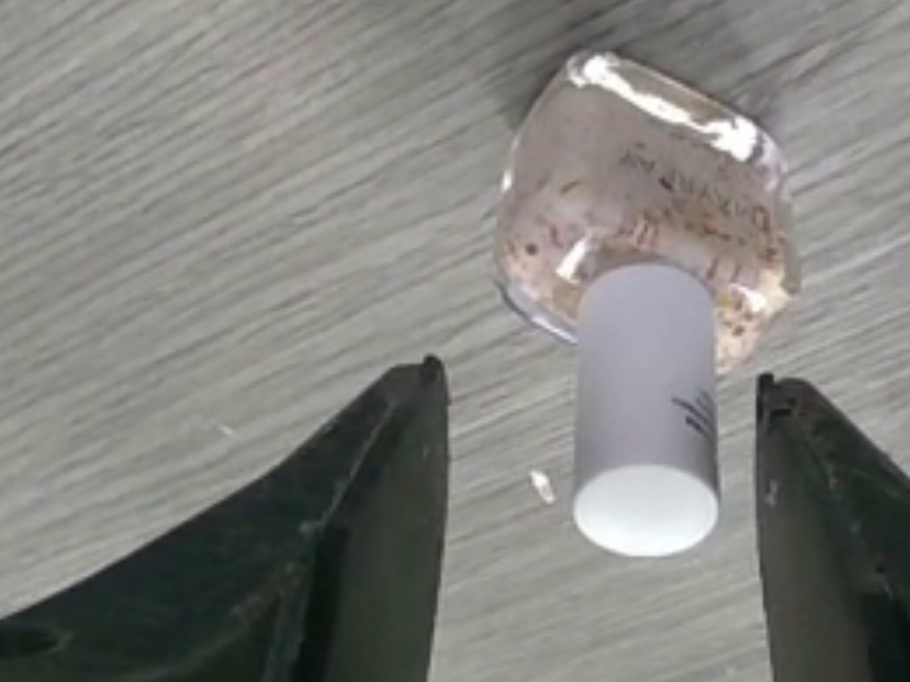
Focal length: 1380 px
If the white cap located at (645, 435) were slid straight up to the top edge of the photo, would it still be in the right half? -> yes
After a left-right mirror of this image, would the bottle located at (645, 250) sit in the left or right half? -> left
